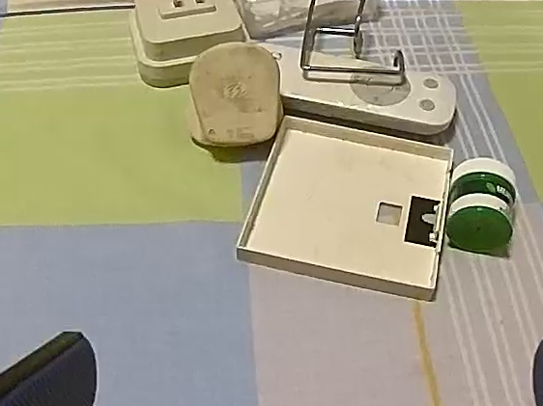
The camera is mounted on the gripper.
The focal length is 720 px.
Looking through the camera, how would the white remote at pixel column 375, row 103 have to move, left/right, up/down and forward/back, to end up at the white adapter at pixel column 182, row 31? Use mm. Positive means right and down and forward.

-102, -41, 17

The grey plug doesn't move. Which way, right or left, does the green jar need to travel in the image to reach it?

left

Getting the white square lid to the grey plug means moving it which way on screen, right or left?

left

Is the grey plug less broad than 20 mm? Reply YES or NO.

NO

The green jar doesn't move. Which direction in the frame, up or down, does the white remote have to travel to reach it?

down

